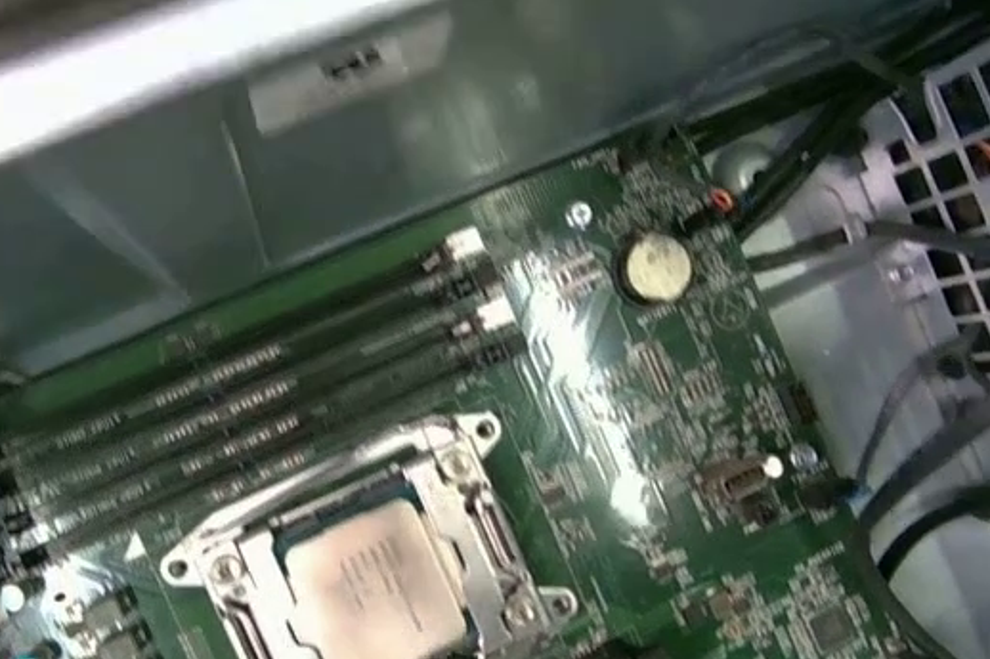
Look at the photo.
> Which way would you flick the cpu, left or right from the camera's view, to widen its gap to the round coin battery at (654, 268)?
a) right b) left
b) left
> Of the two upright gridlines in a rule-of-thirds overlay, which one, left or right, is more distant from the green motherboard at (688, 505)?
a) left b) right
a) left
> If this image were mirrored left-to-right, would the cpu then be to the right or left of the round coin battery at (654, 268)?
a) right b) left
a) right
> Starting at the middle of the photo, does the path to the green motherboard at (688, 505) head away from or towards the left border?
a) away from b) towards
a) away from
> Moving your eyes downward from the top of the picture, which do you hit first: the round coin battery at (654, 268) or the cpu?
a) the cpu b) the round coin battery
b) the round coin battery
